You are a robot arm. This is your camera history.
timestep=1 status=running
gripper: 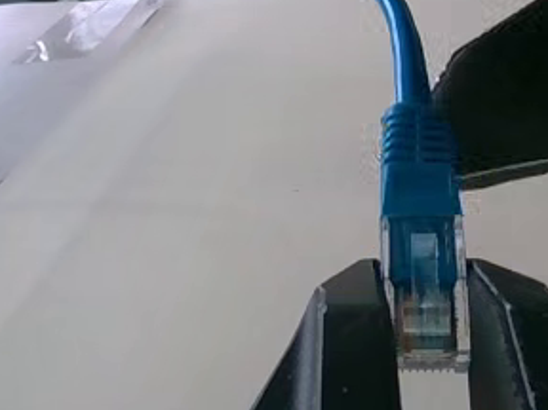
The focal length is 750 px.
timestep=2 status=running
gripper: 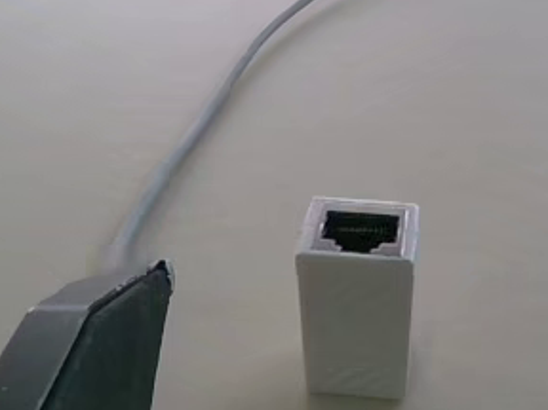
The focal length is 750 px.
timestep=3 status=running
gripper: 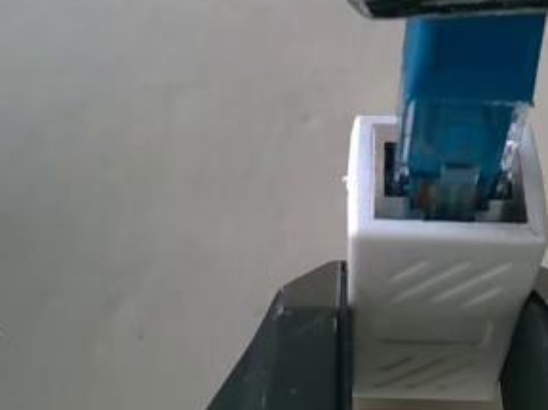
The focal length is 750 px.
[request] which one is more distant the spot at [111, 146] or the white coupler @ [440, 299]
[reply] spot at [111, 146]
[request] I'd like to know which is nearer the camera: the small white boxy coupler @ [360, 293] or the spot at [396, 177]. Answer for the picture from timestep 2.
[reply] small white boxy coupler @ [360, 293]
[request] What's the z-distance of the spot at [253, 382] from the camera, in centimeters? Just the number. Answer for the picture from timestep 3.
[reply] 7.3
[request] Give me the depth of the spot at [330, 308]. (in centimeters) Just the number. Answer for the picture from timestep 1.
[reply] 8.1
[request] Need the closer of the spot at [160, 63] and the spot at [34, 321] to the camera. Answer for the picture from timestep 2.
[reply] spot at [34, 321]
